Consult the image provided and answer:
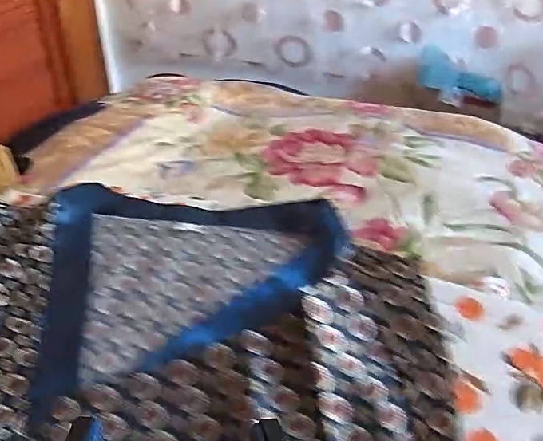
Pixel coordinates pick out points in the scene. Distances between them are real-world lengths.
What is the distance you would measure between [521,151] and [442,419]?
1.075 m

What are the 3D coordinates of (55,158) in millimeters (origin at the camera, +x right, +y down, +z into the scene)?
(-422, -136, 935)

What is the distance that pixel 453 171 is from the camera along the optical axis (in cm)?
103.8

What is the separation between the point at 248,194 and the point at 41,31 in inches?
28.28

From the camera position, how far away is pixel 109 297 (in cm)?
34.2

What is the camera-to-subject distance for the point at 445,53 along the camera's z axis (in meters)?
1.749

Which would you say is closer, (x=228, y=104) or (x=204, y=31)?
(x=228, y=104)

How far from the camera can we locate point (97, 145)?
1.001m

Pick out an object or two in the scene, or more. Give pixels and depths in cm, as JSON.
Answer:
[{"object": "floral blanket", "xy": [540, 324], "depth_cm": 32.8}]

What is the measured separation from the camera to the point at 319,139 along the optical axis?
1136 mm

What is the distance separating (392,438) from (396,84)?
180.2 centimetres

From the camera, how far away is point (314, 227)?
15.59 inches

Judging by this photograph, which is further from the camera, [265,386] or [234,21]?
[234,21]

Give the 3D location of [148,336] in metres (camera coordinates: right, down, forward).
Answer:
(-0.079, 0.075, 0.313)

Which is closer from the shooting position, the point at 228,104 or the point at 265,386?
the point at 265,386

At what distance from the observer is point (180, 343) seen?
12.05 inches

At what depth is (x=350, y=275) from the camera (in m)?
0.348

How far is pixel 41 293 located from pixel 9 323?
0.114 ft
